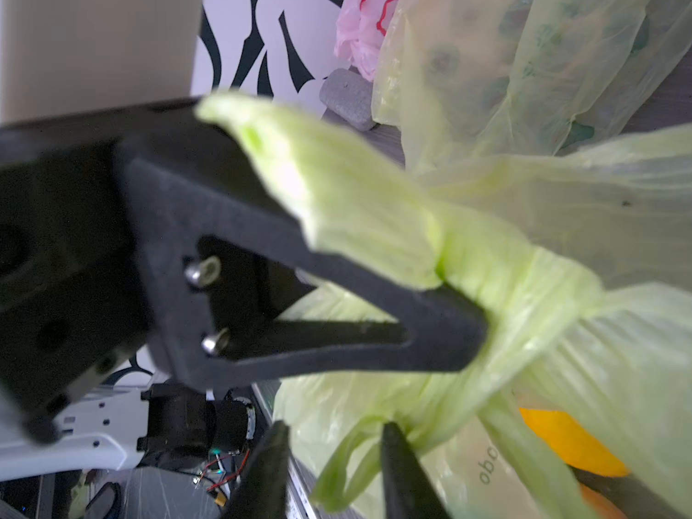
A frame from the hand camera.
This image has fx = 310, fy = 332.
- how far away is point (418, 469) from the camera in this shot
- About 71 mm
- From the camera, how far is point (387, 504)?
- About 69 mm
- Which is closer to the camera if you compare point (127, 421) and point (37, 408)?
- Point (37, 408)
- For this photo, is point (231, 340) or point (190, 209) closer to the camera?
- Point (190, 209)
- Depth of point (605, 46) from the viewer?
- About 278 mm
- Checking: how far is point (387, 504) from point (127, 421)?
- About 365 mm
